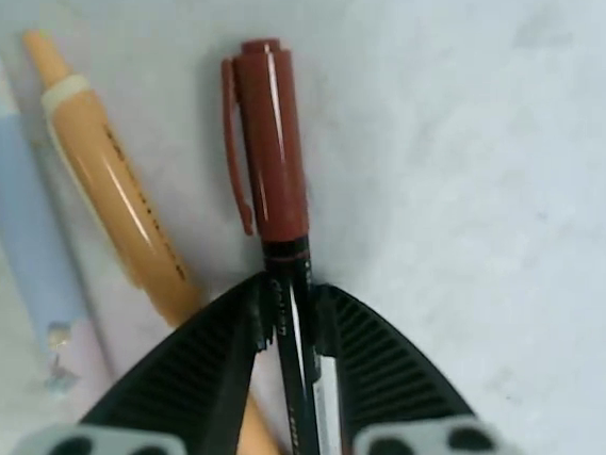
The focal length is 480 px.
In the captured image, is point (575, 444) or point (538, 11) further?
point (575, 444)

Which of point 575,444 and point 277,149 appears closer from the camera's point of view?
point 277,149

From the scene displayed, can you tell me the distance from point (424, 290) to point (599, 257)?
2.10 inches

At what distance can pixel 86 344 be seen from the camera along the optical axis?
140 mm

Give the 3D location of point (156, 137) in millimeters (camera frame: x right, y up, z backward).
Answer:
(-38, 23, -126)

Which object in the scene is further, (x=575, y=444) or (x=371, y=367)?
(x=575, y=444)

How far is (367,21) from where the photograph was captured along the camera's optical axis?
0.118m

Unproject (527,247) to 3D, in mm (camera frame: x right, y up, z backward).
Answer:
(66, -6, -142)

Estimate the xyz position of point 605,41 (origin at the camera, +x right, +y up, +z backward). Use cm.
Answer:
(7.7, 4.8, -12.2)

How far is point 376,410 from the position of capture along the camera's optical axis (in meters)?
0.088

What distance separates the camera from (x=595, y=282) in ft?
0.486

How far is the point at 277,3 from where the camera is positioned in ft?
0.378

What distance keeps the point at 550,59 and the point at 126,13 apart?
106 millimetres

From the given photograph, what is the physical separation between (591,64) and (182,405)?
127 mm

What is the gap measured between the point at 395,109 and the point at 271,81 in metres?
0.034

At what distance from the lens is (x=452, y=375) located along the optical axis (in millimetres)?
157

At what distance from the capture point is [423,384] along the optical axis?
92mm

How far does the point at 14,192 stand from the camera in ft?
0.393

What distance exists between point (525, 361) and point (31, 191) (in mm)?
155

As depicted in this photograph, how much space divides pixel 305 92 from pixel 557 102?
0.067 meters

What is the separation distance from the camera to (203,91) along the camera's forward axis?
4.80 inches
